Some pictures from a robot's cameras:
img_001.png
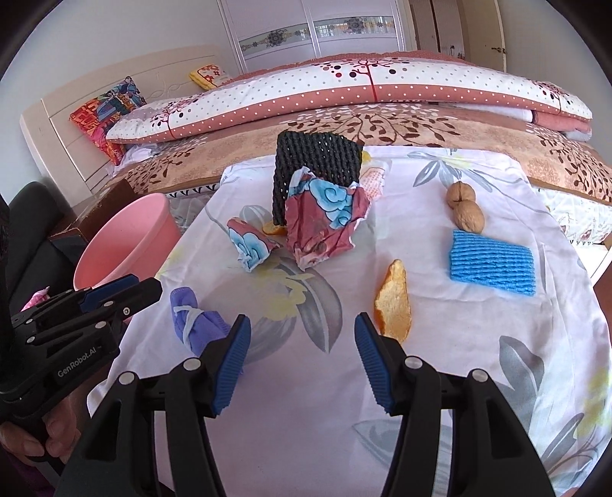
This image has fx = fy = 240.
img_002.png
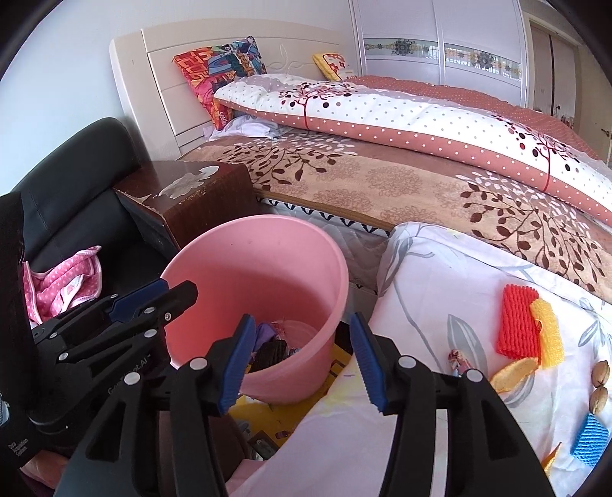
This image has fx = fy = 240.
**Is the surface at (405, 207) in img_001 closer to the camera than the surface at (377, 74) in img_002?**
Yes

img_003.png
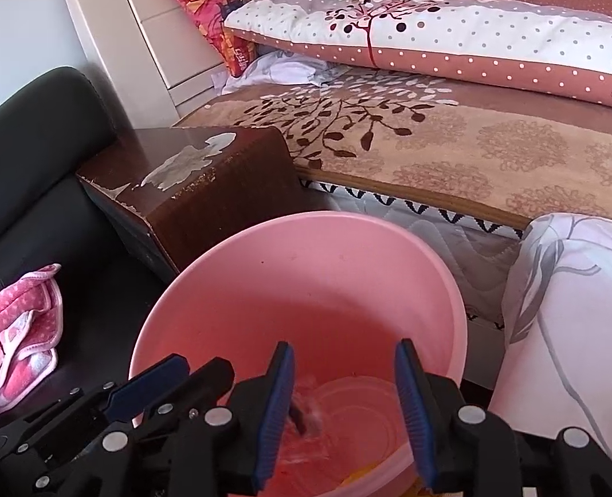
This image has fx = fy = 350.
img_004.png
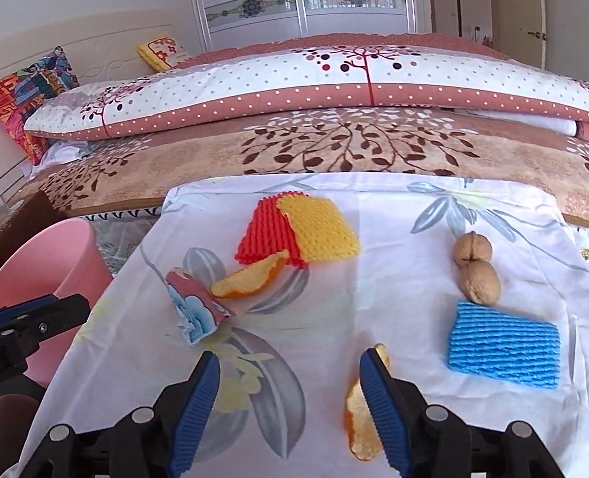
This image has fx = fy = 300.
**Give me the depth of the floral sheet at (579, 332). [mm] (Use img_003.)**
Approximately 166 millimeters

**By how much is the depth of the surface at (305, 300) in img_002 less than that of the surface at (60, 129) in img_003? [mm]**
213 millimeters

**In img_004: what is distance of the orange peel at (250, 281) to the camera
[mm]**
Approximately 236 millimeters

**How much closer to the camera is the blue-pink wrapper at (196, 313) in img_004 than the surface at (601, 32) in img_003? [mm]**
71 millimeters

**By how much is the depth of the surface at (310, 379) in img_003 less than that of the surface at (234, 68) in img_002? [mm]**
275 millimeters

